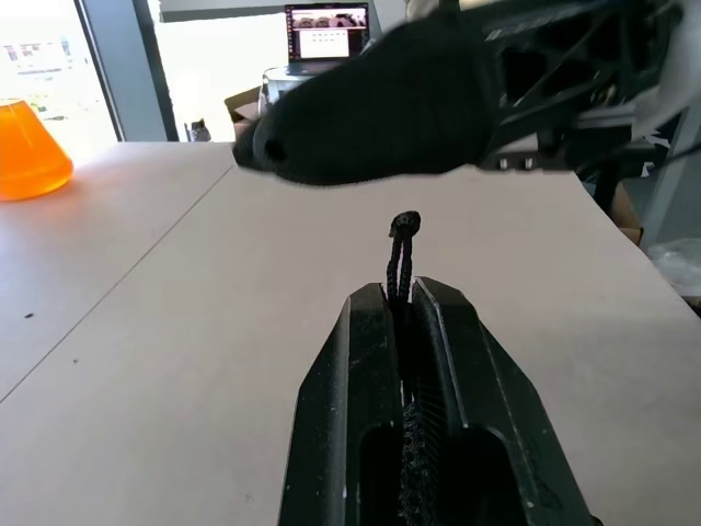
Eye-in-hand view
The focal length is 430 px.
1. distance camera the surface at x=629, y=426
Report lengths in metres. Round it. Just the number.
0.20
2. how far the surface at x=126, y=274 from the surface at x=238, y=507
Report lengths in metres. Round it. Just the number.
0.22
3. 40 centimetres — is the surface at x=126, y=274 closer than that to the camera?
Yes
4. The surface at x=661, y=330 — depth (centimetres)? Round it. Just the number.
25
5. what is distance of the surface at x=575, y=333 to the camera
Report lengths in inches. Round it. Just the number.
10
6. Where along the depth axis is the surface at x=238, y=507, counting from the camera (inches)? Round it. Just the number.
7
